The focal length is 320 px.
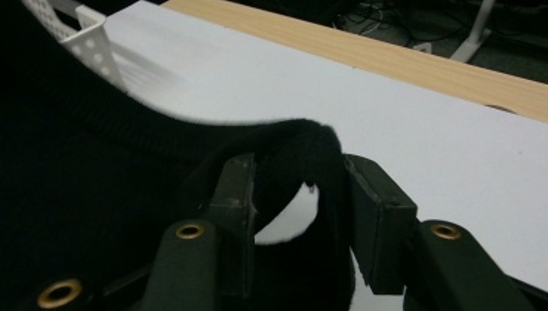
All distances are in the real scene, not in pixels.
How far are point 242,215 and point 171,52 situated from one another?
0.397m

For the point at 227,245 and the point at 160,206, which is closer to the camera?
the point at 227,245

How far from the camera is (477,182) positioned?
245 millimetres

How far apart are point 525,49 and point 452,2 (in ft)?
1.648

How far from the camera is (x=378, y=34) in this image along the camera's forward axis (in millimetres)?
1602

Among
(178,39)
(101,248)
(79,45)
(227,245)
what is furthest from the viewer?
(178,39)

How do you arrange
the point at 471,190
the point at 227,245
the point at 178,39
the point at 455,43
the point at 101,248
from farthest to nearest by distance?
the point at 455,43, the point at 178,39, the point at 471,190, the point at 101,248, the point at 227,245

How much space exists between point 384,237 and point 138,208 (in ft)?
0.368

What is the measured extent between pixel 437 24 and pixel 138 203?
183.6 centimetres

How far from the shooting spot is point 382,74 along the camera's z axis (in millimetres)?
376

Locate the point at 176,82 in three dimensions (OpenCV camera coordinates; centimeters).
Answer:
(-11.2, -8.5, 37.1)

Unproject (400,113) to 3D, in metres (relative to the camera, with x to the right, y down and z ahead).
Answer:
(0.119, -0.040, 0.303)

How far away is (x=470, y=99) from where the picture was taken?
1.102ft

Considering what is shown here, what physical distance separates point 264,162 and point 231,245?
5.9 centimetres

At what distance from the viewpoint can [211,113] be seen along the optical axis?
33.0cm

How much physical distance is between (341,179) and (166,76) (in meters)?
0.337

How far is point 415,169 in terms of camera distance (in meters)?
0.259

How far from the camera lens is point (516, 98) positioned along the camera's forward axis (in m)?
0.331

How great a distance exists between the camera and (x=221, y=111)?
329 mm

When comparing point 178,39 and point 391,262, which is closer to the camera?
point 391,262

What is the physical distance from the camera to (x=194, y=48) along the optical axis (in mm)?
421

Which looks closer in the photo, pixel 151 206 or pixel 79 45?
pixel 151 206

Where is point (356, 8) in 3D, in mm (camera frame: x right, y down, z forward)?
(455, -816, 1795)
